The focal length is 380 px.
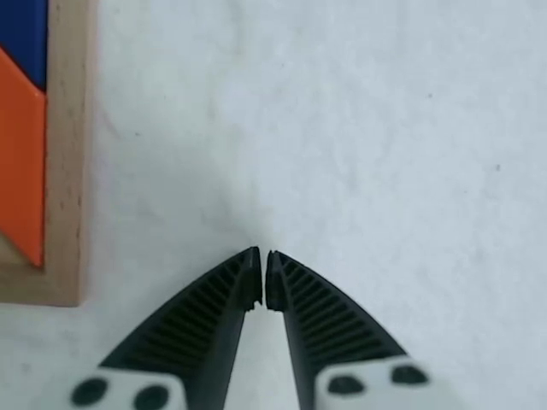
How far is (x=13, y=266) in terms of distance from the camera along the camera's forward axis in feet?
0.374

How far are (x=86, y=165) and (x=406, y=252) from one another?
10.3 centimetres

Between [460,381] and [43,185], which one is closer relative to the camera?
[43,185]

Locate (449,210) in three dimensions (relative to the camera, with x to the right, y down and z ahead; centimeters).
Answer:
(5.5, 0.2, 12.9)

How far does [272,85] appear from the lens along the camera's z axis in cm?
11.7

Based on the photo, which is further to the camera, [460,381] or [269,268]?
[460,381]

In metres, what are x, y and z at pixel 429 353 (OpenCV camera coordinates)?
(0.052, 0.053, 0.137)

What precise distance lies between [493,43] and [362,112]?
47 mm

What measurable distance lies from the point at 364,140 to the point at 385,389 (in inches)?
2.94

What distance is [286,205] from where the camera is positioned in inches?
4.86

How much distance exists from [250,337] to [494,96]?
0.368 ft

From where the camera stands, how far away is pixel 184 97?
0.115 meters

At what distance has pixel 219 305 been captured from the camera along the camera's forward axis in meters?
0.099

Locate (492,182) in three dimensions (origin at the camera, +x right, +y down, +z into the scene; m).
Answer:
(0.070, -0.008, 0.129)

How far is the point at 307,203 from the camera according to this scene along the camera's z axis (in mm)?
124

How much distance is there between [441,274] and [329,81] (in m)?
0.075

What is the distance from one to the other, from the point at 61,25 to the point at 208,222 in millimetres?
66

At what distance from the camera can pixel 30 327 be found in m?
0.121

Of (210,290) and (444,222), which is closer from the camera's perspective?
(210,290)

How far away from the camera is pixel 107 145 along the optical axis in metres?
0.114

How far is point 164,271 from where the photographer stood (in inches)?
4.83
